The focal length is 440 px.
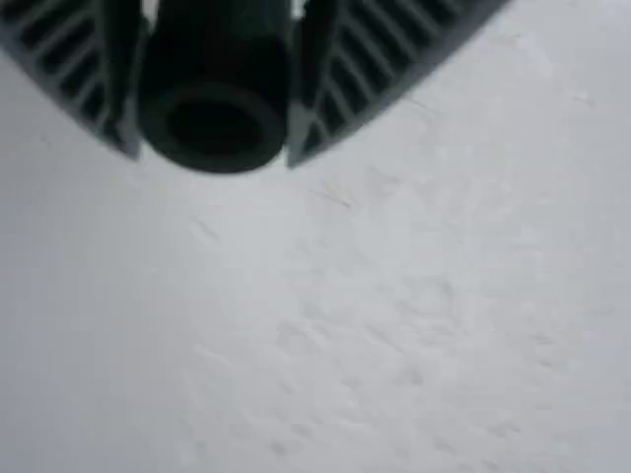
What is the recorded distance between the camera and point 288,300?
0.873 ft

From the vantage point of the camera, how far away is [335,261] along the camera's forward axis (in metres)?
0.257

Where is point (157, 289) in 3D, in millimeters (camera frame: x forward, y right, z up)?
(274, -104, -32)

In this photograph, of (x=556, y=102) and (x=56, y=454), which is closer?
(x=556, y=102)

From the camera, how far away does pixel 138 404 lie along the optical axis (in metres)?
0.295

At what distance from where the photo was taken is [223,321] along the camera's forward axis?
0.900 ft

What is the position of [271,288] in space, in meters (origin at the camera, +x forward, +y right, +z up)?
(0.266, -0.033, -0.031)

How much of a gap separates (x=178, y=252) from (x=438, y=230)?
0.501 ft

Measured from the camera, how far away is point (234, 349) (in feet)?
0.910

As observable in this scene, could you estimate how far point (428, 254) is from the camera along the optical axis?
0.815ft

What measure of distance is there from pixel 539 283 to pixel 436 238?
6.1cm

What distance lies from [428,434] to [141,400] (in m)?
0.185

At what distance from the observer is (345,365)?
269 millimetres

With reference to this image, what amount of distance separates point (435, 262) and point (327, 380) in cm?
9.8

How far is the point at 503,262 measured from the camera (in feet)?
0.800
